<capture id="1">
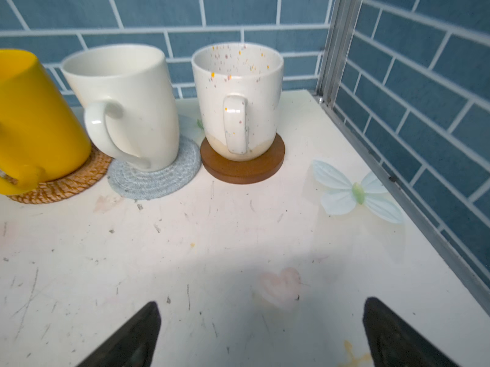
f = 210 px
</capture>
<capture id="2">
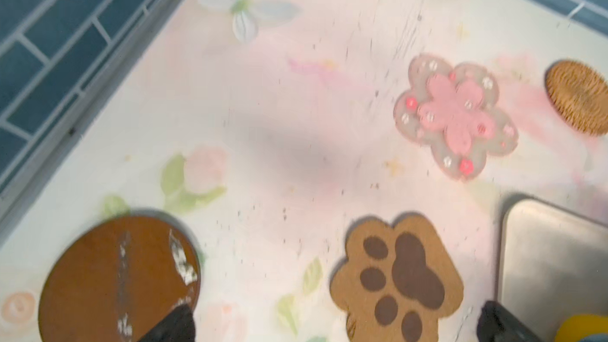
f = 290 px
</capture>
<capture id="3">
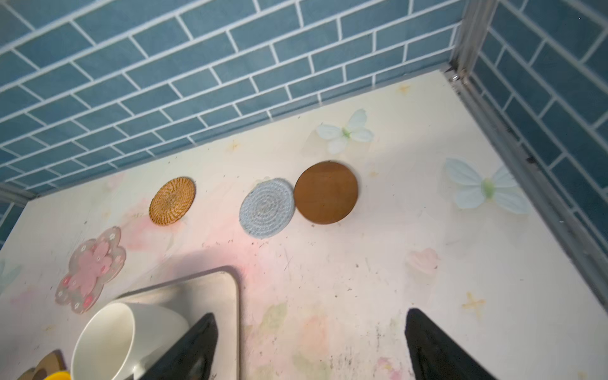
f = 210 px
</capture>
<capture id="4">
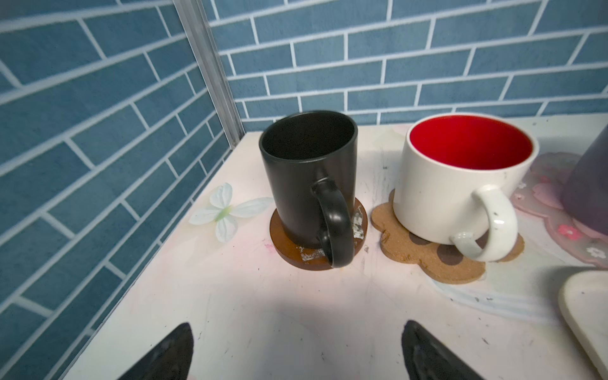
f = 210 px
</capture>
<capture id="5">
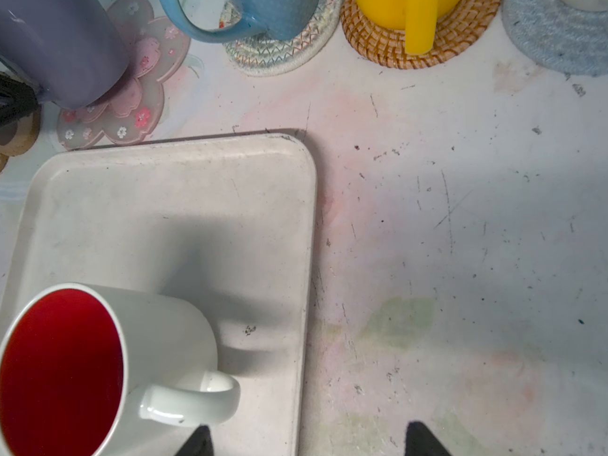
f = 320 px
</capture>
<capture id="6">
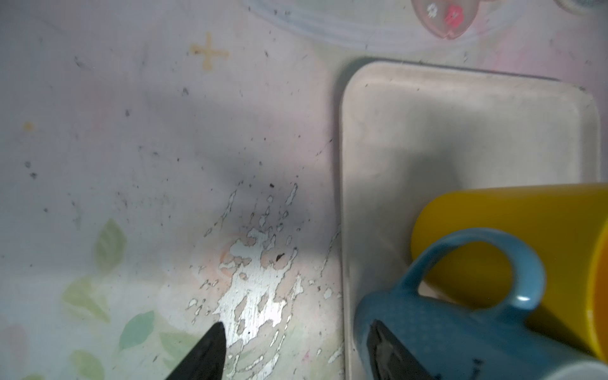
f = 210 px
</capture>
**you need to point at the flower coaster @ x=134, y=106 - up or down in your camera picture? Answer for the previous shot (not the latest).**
up

